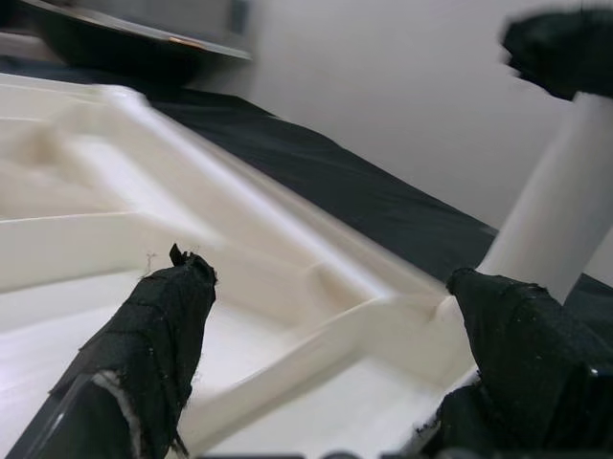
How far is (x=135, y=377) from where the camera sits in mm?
62

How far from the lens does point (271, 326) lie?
205 mm

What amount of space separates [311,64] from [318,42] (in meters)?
0.045

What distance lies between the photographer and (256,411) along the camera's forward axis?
15.5 cm

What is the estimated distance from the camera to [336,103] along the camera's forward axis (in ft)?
2.680

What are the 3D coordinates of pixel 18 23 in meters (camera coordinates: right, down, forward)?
(-0.643, -0.459, 0.862)

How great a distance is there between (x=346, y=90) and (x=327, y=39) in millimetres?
113

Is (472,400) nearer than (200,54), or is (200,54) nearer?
(472,400)

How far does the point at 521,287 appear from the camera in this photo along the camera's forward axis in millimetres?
83

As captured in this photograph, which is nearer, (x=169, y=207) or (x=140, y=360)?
(x=140, y=360)

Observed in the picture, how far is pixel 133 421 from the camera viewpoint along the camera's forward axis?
0.203 ft

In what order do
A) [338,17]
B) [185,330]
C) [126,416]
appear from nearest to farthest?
1. [126,416]
2. [185,330]
3. [338,17]

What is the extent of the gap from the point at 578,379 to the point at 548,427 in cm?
1.1

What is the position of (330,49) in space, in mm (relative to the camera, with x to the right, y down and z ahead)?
(41, -377, 808)

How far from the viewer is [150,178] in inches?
12.65

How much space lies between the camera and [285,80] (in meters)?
0.852
